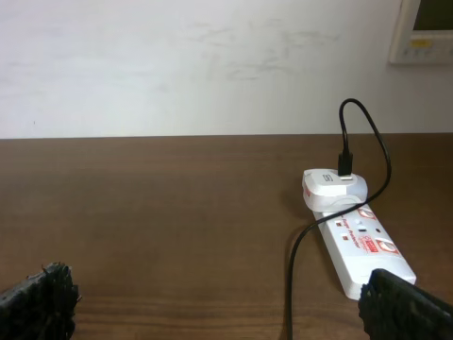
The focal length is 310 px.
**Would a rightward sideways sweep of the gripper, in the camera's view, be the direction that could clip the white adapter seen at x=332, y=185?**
yes

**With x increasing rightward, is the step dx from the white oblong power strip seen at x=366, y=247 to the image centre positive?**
no

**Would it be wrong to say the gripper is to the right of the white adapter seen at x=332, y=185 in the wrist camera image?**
yes

